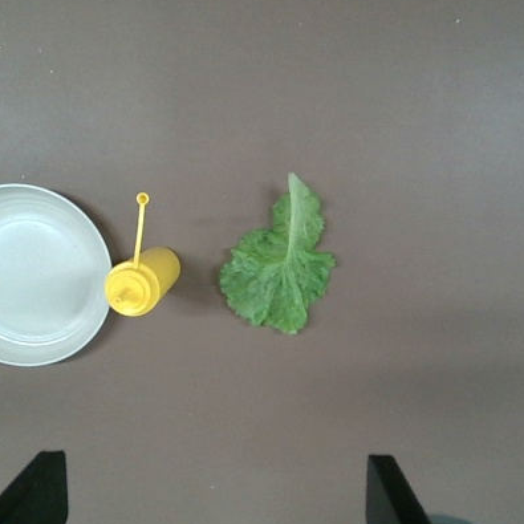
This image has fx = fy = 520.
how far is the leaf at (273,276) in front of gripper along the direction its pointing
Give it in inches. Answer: 15.5 inches
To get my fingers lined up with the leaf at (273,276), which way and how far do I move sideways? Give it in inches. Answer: right by 1.4 inches
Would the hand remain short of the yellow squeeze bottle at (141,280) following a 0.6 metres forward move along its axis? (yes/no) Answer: no
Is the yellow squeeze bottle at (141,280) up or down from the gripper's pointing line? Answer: up
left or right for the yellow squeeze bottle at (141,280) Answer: left
